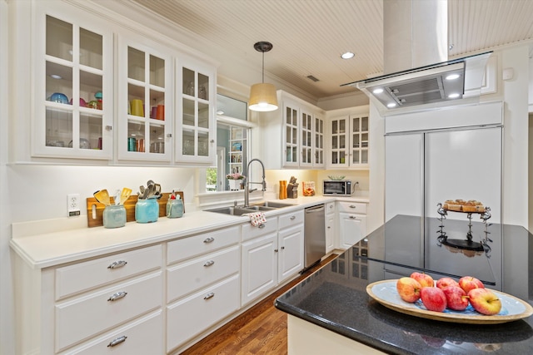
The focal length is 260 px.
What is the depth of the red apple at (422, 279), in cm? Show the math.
Endpoints: (415, 271), (432, 286)
Real size: about 7.7 cm
Size in pixels = sqrt((432 - 415)^2 + (286 - 271)^2) = 23 px
Distance from the camera = focal length * real size / size in pixels = 260 * 7.7 / 23 = 87.0 cm
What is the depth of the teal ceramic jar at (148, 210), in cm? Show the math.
Endpoints: (147, 198), (147, 223)
Real size: about 19.3 cm
Size in pixels = 223 - 198 = 25 px
Distance from the camera = focal length * real size / size in pixels = 260 * 19.3 / 25 = 200.7 cm
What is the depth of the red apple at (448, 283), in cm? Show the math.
Endpoints: (436, 286), (457, 282)
Real size: about 6.9 cm
Size in pixels = sqrt((457 - 436)^2 + (286 - 282)^2) = 21 px
Distance from the camera = focal length * real size / size in pixels = 260 * 6.9 / 21 = 85.4 cm
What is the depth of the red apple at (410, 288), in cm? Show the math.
Endpoints: (408, 277), (408, 303)
Real size: about 8.2 cm
Size in pixels = 303 - 277 = 26 px
Distance from the camera = focal length * real size / size in pixels = 260 * 8.2 / 26 = 82.0 cm
